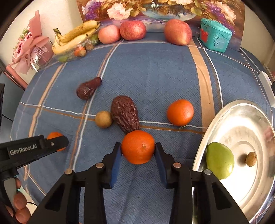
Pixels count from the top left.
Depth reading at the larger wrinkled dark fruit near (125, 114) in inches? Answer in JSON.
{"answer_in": 5.2}
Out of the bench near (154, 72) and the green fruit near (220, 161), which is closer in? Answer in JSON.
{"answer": "green fruit"}
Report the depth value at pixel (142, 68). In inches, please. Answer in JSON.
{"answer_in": 7.4}
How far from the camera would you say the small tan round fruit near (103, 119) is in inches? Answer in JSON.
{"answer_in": 5.6}
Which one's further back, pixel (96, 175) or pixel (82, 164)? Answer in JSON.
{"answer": "pixel (82, 164)"}
